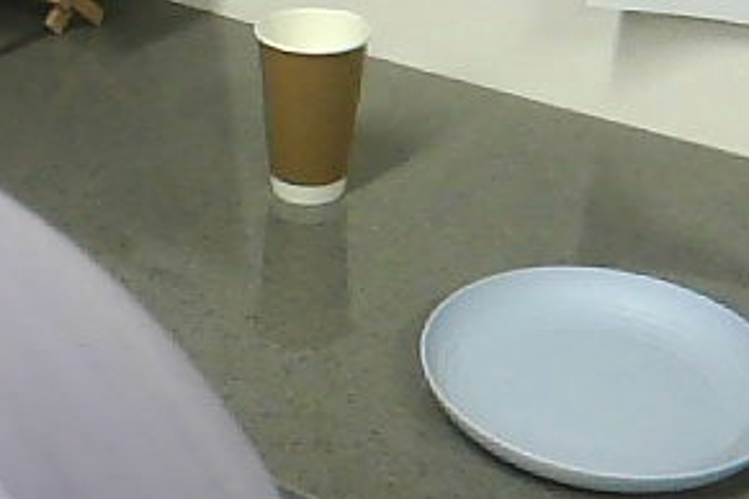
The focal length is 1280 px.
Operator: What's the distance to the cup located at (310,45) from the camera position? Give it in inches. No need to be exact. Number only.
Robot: 39
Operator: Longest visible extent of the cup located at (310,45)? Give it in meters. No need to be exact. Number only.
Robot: 0.15
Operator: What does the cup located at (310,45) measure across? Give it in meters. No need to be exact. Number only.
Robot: 0.07
